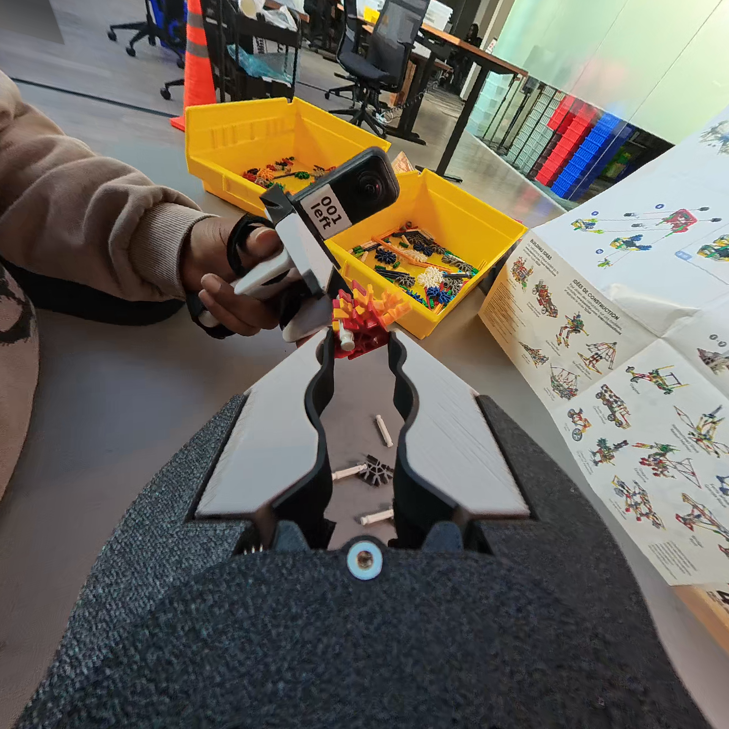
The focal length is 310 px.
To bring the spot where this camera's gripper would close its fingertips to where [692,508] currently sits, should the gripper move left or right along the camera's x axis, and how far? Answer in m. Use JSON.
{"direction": "right", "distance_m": 0.285}

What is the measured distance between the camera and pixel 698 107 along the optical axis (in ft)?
9.114

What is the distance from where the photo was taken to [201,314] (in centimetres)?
25.1

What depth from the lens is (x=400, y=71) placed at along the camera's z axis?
2.826 m

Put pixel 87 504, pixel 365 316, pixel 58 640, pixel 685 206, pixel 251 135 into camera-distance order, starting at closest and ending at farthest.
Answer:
pixel 365 316 < pixel 58 640 < pixel 87 504 < pixel 685 206 < pixel 251 135

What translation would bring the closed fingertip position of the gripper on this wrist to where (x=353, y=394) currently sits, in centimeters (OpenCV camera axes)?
(-1.2, 4.6, 17.3)

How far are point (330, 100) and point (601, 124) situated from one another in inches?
127.71

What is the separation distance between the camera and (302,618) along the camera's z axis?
0.148 ft

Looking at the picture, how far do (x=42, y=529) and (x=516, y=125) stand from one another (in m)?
6.426

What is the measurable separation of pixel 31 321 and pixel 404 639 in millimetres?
347

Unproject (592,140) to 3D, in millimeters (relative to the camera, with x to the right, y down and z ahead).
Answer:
(2836, -2780, 3799)

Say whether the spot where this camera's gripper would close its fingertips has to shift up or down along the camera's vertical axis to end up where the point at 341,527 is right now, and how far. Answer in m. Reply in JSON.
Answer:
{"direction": "down", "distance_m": 0.143}

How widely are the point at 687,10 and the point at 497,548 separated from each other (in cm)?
516.7

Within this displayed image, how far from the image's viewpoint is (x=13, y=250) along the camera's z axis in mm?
244

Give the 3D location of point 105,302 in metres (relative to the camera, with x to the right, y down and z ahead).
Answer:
(-0.243, -0.058, 0.287)

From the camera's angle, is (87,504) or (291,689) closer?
(291,689)

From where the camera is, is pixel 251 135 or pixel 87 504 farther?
pixel 251 135

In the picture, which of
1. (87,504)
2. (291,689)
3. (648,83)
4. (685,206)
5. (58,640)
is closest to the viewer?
(291,689)

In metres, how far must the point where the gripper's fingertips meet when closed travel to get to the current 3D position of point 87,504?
0.221

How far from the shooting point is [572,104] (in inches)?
152.21

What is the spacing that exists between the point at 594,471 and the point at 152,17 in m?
4.653

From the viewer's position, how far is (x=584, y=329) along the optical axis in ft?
1.109

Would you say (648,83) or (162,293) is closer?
(162,293)

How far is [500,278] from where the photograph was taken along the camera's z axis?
43.0 cm

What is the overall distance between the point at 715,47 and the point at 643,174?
4380 mm

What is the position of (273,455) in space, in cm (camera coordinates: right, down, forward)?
(-2.2, 2.2, 7.5)

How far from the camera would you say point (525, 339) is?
410 mm
